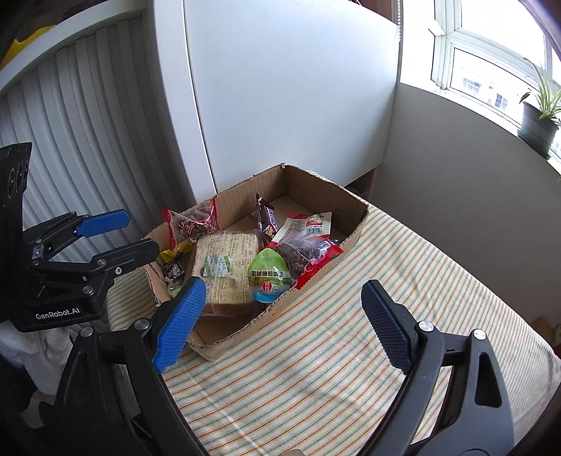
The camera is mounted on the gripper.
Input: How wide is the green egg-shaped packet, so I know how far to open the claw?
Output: 4.1 centimeters.
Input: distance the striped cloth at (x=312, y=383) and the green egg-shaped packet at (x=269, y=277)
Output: 11.8 centimeters.
